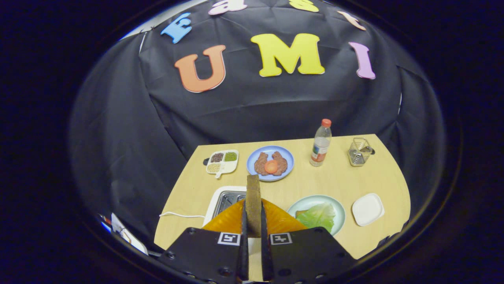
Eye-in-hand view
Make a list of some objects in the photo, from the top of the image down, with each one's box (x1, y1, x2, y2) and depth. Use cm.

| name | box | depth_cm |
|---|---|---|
| colorful foam letter | [174, 45, 226, 93] | 56.0 |
| clear plastic bottle | [310, 119, 332, 166] | 40.2 |
| metal wire basket | [348, 138, 374, 166] | 37.8 |
| blue plate | [247, 146, 294, 181] | 61.6 |
| white divided seasoning tray | [206, 149, 239, 179] | 57.4 |
| brown meat patty | [272, 151, 287, 176] | 53.4 |
| brown meat patty | [254, 152, 270, 176] | 54.4 |
| tomato slice | [265, 160, 278, 174] | 51.5 |
| light green plate | [287, 195, 346, 236] | 35.8 |
| green lettuce leaf | [296, 202, 335, 233] | 29.2 |

